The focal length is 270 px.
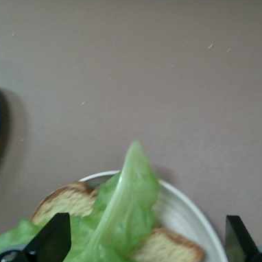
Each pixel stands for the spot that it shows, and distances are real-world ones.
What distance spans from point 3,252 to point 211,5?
311mm

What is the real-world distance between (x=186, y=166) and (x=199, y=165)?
13mm

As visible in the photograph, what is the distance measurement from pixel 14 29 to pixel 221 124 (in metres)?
0.362

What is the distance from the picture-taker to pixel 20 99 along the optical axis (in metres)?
0.374

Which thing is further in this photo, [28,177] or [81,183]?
[28,177]

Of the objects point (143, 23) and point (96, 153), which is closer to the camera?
point (96, 153)

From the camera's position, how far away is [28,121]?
13.89 inches

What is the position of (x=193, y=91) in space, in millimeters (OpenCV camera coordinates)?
(67, -43, 275)

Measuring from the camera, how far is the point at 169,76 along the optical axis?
0.293 m

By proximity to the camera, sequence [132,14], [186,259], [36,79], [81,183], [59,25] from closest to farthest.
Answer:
[186,259] → [81,183] → [132,14] → [36,79] → [59,25]

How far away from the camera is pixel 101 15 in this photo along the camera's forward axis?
372 millimetres

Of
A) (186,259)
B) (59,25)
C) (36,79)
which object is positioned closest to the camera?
(186,259)

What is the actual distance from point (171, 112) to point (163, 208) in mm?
100

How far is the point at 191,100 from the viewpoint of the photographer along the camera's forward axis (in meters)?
0.272

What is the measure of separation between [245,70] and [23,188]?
276mm

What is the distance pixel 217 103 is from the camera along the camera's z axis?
0.850 ft

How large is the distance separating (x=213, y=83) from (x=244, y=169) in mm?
95

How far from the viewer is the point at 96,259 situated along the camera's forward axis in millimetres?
188

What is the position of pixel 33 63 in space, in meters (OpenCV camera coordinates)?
(-0.134, -0.095, 0.390)

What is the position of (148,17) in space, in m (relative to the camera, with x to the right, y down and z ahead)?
(0.023, -0.146, 0.337)

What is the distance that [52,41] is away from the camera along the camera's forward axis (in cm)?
39.3

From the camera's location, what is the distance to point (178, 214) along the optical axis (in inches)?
8.69

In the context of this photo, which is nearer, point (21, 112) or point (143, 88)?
point (143, 88)
